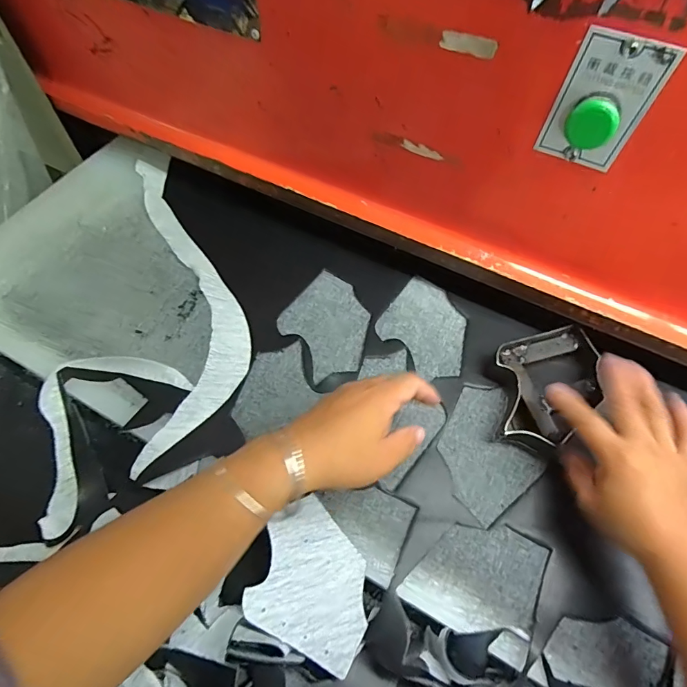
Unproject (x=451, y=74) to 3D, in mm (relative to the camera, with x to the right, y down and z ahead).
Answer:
(87, -216, 342)

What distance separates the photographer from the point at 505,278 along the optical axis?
0.452 metres

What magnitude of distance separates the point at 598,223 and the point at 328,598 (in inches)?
15.95

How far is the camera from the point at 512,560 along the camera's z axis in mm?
379

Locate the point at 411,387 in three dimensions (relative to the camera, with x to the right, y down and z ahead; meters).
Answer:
(0.054, 0.035, 0.341)

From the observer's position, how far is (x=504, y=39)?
1.002 ft

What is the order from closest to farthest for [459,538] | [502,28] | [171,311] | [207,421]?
[502,28] < [459,538] < [207,421] < [171,311]

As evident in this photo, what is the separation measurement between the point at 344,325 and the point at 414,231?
0.431 feet

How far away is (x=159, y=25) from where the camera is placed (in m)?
0.443

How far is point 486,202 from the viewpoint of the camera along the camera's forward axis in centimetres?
41.7

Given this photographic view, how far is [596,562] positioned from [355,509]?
0.731ft

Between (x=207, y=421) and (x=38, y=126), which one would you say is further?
(x=38, y=126)

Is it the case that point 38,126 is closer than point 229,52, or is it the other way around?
point 229,52

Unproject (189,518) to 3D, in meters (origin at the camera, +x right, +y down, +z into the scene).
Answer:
(-0.100, 0.114, 0.276)

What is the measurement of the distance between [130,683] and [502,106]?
54.0 centimetres

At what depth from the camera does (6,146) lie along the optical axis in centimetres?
52.8

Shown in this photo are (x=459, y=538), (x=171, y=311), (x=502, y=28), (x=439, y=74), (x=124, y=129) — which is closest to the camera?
(x=502, y=28)

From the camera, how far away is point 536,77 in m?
0.314

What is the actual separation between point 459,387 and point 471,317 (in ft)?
0.305

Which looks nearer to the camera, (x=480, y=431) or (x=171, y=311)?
(x=480, y=431)

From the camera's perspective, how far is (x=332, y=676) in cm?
34.4

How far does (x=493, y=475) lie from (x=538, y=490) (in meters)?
0.045

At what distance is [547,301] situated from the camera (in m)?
0.443
